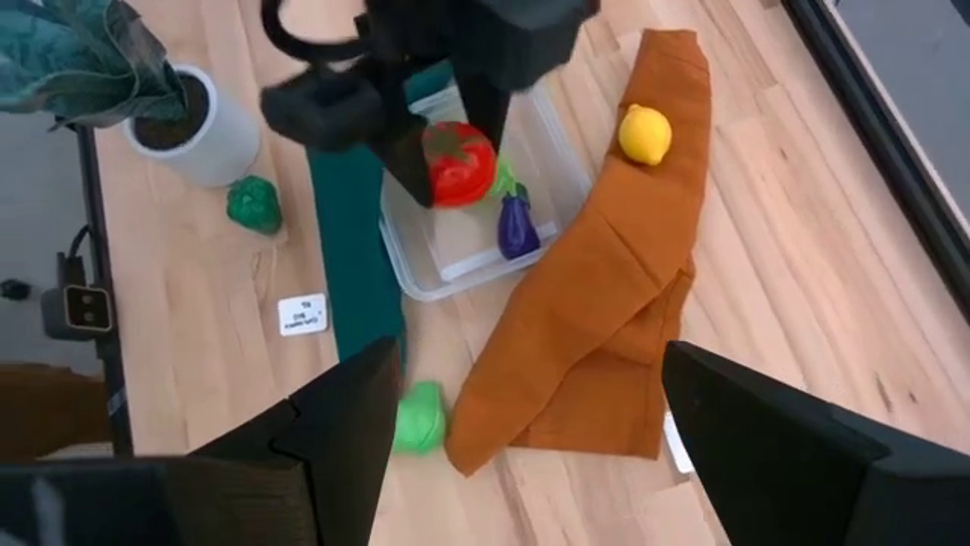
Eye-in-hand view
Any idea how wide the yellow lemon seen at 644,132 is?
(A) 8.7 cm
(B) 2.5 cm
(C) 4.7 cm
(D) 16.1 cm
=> C
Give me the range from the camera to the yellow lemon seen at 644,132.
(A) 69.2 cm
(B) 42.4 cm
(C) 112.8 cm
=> B
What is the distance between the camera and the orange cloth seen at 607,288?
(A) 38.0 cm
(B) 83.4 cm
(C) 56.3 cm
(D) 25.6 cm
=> A
